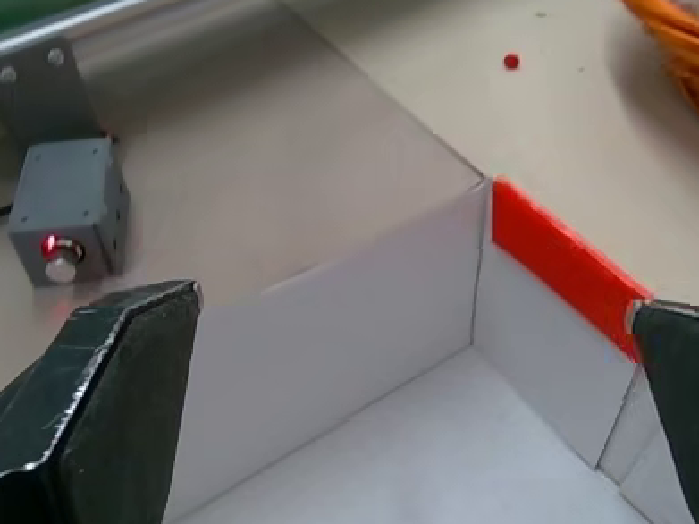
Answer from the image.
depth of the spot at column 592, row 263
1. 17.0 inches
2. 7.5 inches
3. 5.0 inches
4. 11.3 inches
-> 2
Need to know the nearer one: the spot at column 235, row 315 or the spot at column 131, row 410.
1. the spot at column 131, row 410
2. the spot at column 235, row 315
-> 1
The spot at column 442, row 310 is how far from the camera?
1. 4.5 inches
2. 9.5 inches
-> 2
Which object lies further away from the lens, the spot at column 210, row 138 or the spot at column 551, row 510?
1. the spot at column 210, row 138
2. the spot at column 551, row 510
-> 1
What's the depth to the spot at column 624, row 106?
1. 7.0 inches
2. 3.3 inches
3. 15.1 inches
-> 3
